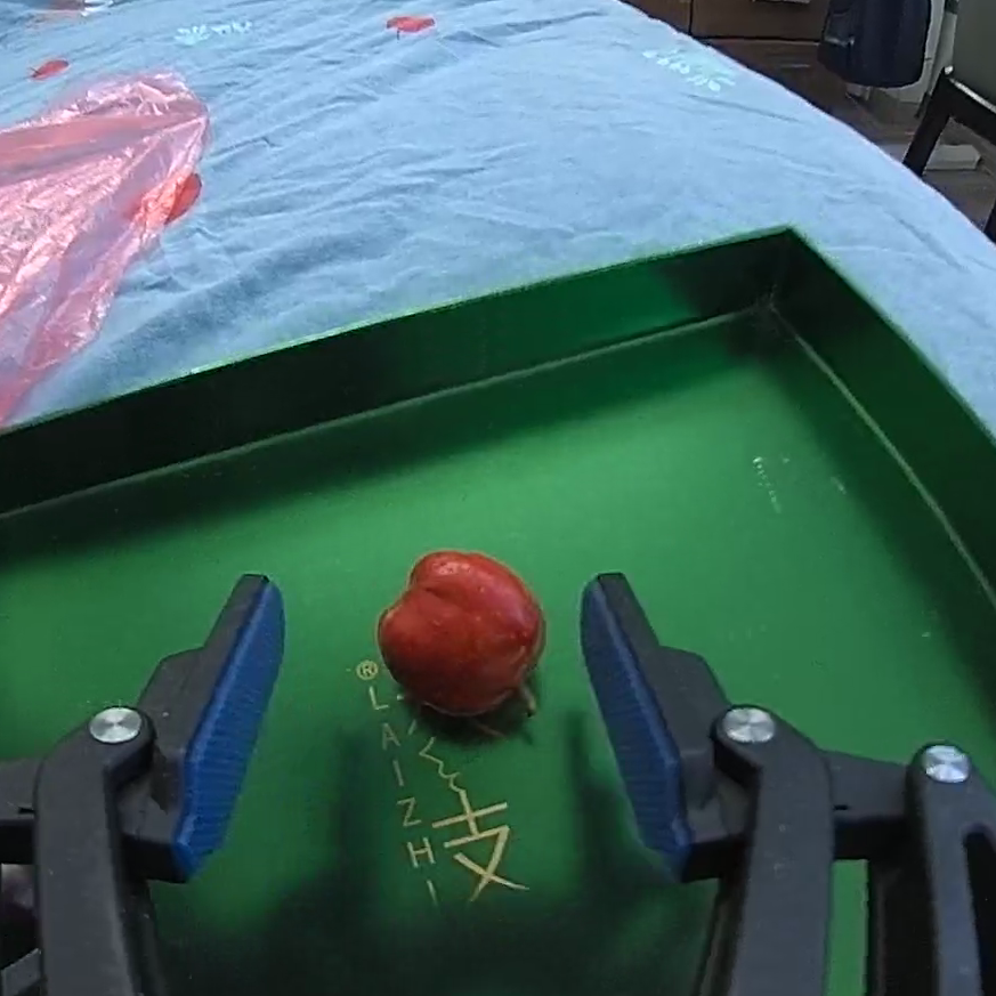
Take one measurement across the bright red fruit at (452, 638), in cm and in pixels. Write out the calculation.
Real size ~ 3.3 cm
Edges: (377, 627), (541, 653)
Size in the image = sqrt((541 - 377)**2 + (653 - 627)**2) = 166 px
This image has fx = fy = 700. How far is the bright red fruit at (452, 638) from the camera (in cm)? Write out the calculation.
Depth = focal length * real size / size in the image = 700 * 3.3 / 166 = 13.9 cm
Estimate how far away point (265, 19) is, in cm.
56.9
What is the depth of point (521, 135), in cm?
32.7
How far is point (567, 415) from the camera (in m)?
0.20
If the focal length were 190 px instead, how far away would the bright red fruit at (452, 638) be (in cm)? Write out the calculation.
Depth = focal length * real size / size in the image = 190 * 3.3 / 166 = 3.8 cm
